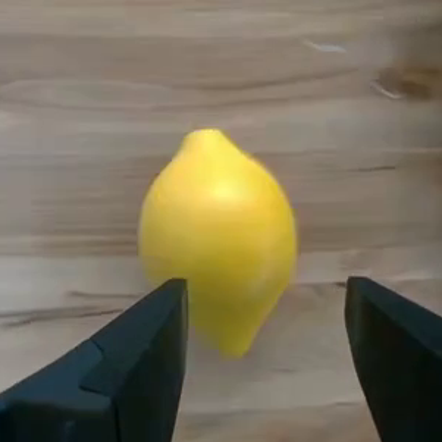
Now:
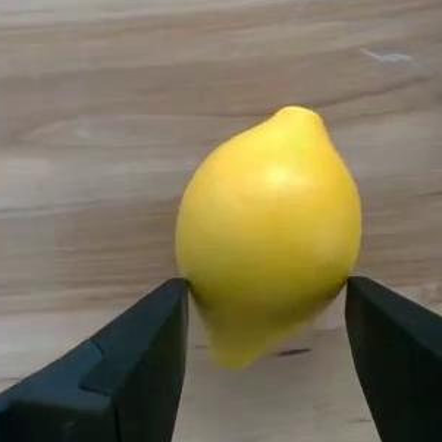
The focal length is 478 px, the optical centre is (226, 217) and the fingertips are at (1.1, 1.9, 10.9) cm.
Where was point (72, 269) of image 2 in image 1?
[34, 217]
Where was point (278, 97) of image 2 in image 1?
[229, 75]
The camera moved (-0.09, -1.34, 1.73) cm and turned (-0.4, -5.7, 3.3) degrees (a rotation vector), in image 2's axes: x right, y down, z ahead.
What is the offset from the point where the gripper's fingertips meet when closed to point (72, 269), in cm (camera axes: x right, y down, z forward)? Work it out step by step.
Same point in image 1: (34, 217)
Lens distortion: small
Without the rotation = (34, 217) rotated by (0.4, 5.7, -3.3) degrees = (87, 223)
Parallax in y = 223 - 269 = -46 px
Pixels from centre = 223 - 217 = 6 px
Depth = (focal length * move down - pixels from centre * move ahead) / parallax = (478 * (-1.34) - 6 * 1.73) / (-46) = (-640.52 - 10.38) / (-46) = -650.9 / (-46) = 14.2 cm
Right of the camera = (x - centre x) * depth / focal length = (72 - 226) * 14.2 / 478 = -4.6 cm
Down from the camera = (y - centre y) * depth / focal length = (269 - 217) * 14.2 / 478 = 1.5 cm
From the fingertips = (right, down, depth) - fingertips = (-4.6, 1.5, 14.2) - (1.1, 1.9, 10.9) = (-5.7, -0.4, 3.3) cm
Would the fingertips close on that exact spot? no
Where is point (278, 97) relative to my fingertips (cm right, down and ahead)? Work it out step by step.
Same point in image 1: (229, 75)
Lens distortion: small
Without the rotation = (229, 75) rotated by (0.4, 5.7, -3.3) degrees = (268, 69)
Parallax in y = 69 - 97 = -28 px
Pixels from centre = 69 - 217 = -148 px
Depth = (focal length * move down - pixels from centre * move ahead) / parallax = (478 * (-1.34) - (-148) * 1.73) / (-28) = (-640.52 - (-256.04)) / (-28) = -384.48 / (-28) = 13.7 cm
Right of the camera = (x - centre x) * depth / focal length = (278 - 226) * 13.7 / 478 = 1.5 cm
Down from the camera = (y - centre y) * depth / focal length = (97 - 217) * 13.7 / 478 = -3.4 cm
From the fingertips = (right, down, depth) - fingertips = (1.5, -3.4, 13.7) - (1.1, 1.9, 10.9) = (0.4, -5.3, 2.8) cm
Would the fingertips close on that exact spot? no
